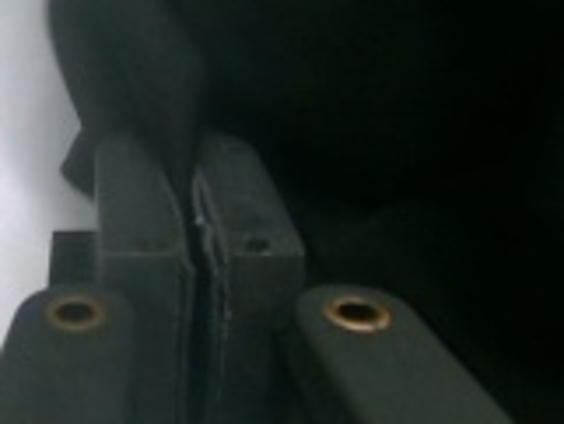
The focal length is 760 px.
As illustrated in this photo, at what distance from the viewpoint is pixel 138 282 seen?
0.079m

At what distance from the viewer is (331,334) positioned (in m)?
0.070

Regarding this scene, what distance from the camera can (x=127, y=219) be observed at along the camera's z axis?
84 millimetres

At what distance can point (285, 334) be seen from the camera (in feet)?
0.248

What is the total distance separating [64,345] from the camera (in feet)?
0.210

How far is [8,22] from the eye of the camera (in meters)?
0.145

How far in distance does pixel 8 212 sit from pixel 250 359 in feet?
0.221

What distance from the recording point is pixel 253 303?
7.9cm

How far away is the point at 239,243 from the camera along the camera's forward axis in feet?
0.264

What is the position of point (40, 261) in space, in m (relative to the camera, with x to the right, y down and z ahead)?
(-0.041, 0.009, 0.127)

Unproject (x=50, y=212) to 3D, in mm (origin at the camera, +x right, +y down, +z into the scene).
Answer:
(-41, 0, 131)

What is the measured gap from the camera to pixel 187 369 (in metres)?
0.085

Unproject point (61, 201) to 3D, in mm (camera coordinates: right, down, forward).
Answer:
(-39, -2, 132)
